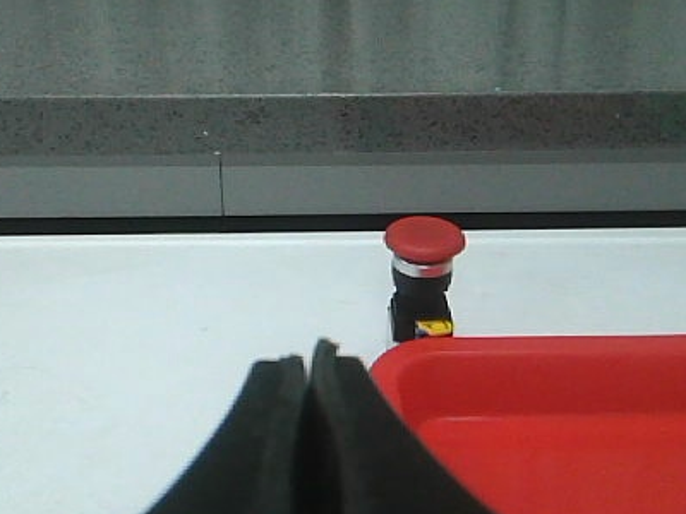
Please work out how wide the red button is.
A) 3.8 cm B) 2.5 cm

A

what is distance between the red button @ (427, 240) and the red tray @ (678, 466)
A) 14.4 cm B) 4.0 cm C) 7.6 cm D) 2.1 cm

A

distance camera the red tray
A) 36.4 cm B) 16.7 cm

A

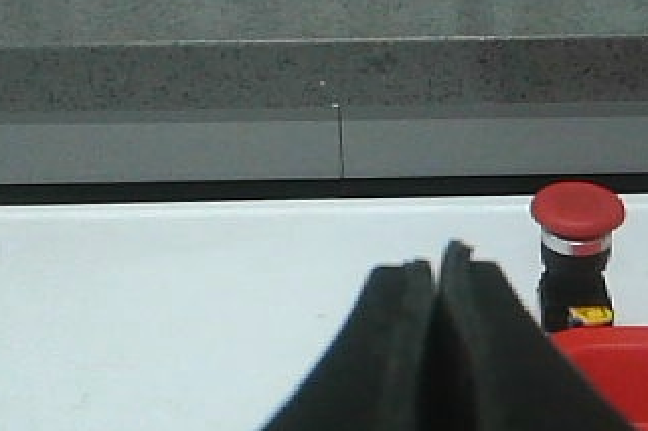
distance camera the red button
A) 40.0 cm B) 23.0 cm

A

